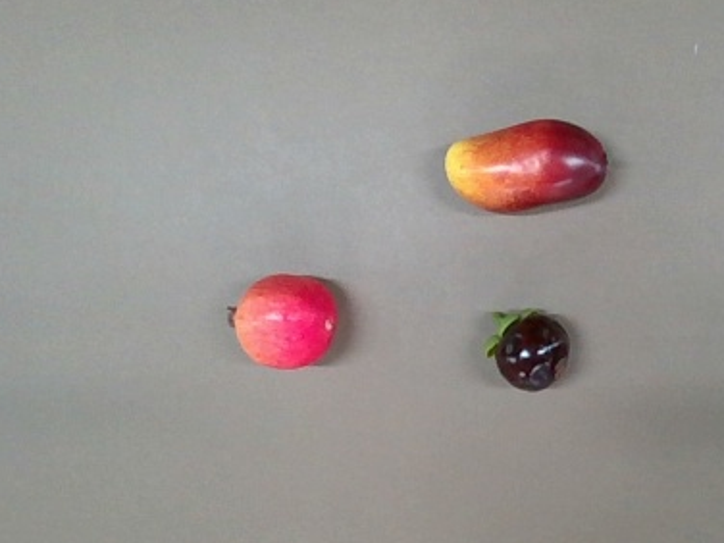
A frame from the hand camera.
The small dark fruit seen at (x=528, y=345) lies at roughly 57cm from the camera.
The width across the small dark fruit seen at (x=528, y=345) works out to 6cm.
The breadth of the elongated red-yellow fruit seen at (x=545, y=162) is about 6cm.
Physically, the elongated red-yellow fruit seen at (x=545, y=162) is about 12cm in length.
